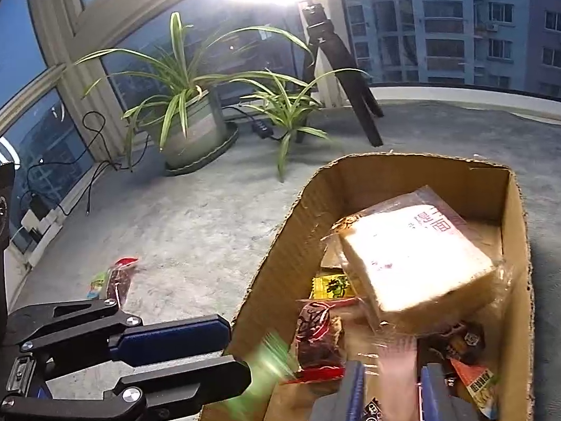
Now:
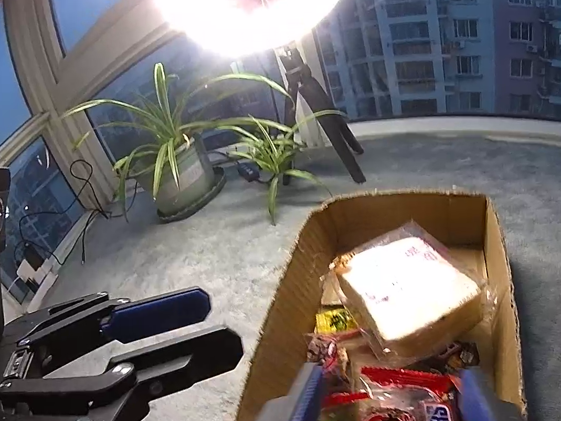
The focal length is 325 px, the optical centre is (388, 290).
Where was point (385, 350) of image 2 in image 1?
[383, 323]
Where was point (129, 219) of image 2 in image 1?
[136, 170]
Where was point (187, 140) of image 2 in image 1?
[200, 92]
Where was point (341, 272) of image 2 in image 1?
[345, 234]
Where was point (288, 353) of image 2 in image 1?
[277, 317]
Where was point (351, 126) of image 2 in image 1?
[374, 90]
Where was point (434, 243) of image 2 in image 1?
[449, 212]
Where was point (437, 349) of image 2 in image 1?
[440, 328]
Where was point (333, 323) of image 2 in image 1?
[330, 288]
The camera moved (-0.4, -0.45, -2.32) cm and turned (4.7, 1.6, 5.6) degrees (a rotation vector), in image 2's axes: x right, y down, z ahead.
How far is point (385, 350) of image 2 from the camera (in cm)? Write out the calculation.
Same point in image 1: (383, 323)
Lens distortion: small
With the camera's turn undone = (383, 323) rotated by (-4.7, -1.6, -5.6) degrees = (378, 351)
Disparity in x = 378 - 385 = -7 px, too small to triangulate
Depth by eye ≈ 20.7 cm
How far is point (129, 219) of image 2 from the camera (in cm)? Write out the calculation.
Same point in image 1: (136, 170)
Lens distortion: too large to triangulate
Depth by eye ≈ 53.7 cm
